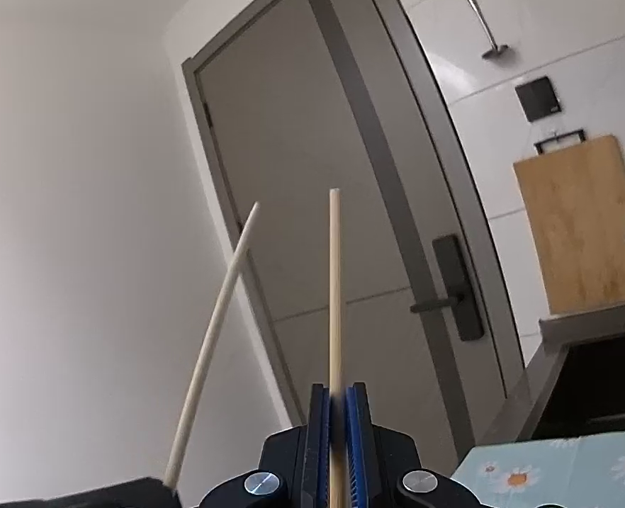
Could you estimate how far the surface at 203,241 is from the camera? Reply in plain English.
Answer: Seen from the camera, the surface at 203,241 lies at a depth of 160.2 cm.
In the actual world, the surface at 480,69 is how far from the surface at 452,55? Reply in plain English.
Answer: The real-world distance between the surface at 480,69 and the surface at 452,55 is approximately 8.4 cm.
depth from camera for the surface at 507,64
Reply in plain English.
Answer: The distance from the camera to the surface at 507,64 comes out to 89.0 cm.
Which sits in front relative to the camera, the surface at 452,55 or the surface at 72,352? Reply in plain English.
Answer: Comparing the surface at 452,55 with the surface at 72,352, the nearer to the camera is the surface at 452,55.
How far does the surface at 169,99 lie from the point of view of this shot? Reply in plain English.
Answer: The z-distance from the camera to the surface at 169,99 is 164.1 cm.
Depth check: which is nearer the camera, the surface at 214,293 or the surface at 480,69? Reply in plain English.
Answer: In this photo, of the surface at 214,293 and the surface at 480,69, the one closer to the camera is the surface at 480,69.
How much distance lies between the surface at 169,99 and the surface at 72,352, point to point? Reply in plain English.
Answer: The Euclidean distance from the surface at 169,99 to the surface at 72,352 measures 104.9 cm.
